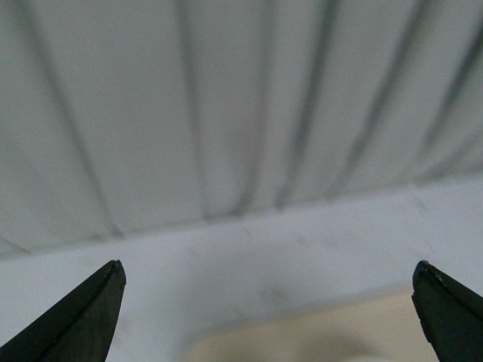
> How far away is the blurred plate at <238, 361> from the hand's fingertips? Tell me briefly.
Straight-line range from the fingertips to the blurred plate at <238, 361>: 27.9cm.
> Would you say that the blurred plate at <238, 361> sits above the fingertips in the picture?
No.
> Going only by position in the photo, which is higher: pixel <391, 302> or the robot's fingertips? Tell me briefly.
In the photo, the robot's fingertips appear higher than pixel <391, 302>.
